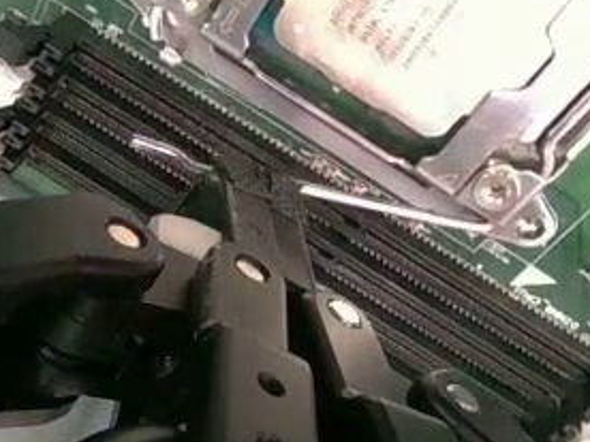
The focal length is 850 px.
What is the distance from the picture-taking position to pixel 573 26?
0.491 feet

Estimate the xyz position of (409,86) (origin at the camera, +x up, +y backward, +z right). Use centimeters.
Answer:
(2.4, -16.0, 2.0)

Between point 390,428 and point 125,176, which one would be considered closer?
point 390,428

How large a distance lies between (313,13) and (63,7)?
0.178 ft

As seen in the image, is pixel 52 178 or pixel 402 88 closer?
pixel 402 88

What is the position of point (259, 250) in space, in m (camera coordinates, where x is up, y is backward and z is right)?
(-0.005, -0.131, -0.006)

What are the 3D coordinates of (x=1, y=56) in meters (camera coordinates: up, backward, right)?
(0.032, -0.161, -0.057)

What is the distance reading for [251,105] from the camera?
17.4 cm

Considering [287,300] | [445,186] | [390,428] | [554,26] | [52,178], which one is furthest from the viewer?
[52,178]

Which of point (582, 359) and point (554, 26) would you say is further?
point (582, 359)

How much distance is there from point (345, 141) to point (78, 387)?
8.6cm

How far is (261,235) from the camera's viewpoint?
0.136 meters

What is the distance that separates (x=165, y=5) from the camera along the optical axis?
0.164 m

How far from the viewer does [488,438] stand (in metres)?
0.112

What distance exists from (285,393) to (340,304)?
0.039 metres

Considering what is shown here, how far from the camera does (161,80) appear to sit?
175 mm

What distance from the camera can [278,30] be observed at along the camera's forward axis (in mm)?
159

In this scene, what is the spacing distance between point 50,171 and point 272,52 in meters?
0.062

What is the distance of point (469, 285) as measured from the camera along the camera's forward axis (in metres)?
0.186

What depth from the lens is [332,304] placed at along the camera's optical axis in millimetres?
128

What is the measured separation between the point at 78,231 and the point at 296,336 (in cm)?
3.6

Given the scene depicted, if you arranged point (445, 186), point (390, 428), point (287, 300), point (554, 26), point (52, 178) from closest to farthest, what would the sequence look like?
1. point (390, 428)
2. point (287, 300)
3. point (554, 26)
4. point (445, 186)
5. point (52, 178)
